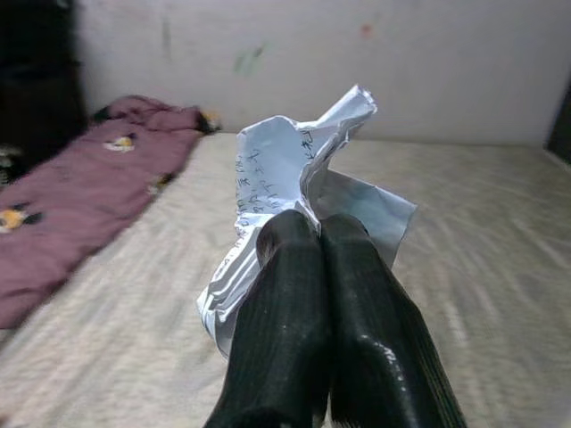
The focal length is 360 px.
The depth at the surface at x=100, y=134 is 1249 mm.
The range from the camera to the surface at x=167, y=316 is 615 mm.
The surface at x=183, y=158 sits 1145 mm from the camera.
Of the surface at x=119, y=203 and the surface at x=114, y=324, the one farther from the camera is the surface at x=119, y=203.
The z-distance from the camera to the surface at x=478, y=241 is 809 mm.
